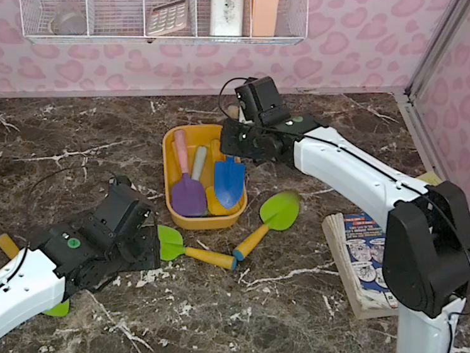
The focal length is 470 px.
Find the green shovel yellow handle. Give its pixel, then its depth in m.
(279, 211), 1.013 m
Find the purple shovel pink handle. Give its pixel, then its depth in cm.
(189, 197), 101.6 cm
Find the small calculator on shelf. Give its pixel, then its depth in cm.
(171, 16), 96.0 cm
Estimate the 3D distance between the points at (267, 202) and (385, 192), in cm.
47.3
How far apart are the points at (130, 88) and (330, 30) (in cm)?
52.2
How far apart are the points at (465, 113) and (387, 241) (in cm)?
72.2
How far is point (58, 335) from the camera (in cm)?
85.0
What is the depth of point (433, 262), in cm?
51.2
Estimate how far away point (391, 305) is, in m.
0.848
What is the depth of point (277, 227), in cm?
98.1
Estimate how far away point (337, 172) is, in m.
0.613
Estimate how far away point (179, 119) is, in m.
1.184
